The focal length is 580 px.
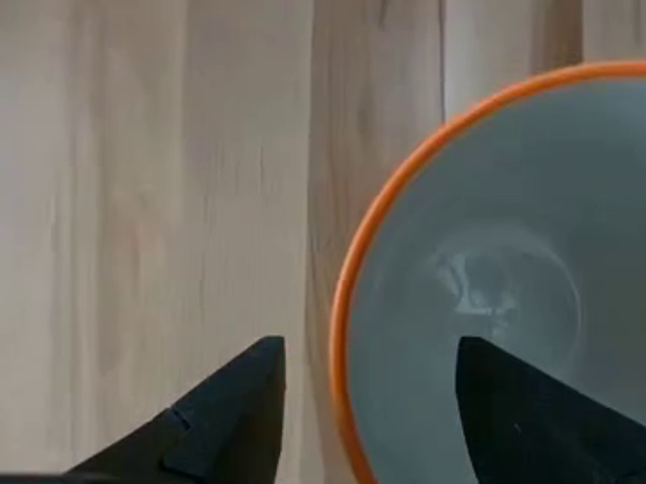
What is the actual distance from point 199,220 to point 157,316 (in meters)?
0.035

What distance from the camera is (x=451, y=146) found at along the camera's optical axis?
89 millimetres

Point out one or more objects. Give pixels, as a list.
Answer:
- orange-rimmed mug [607,295]

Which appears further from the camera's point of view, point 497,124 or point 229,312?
point 229,312

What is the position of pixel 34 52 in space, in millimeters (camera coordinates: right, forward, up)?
(-102, 205, 67)

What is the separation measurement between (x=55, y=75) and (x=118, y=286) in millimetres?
78

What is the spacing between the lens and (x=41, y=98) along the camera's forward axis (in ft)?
0.666

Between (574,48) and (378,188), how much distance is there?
0.078 m

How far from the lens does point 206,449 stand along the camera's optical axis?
0.062 meters

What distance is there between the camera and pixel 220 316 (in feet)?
0.629

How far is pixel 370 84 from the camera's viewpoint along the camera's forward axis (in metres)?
0.193

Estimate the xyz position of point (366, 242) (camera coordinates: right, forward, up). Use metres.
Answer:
(0.006, 0.083, 0.000)

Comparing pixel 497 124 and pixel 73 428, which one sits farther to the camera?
pixel 73 428

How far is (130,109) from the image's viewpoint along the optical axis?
0.656 feet

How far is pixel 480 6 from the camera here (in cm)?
19.2

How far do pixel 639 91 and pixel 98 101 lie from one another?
17.2 centimetres

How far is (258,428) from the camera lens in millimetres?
77
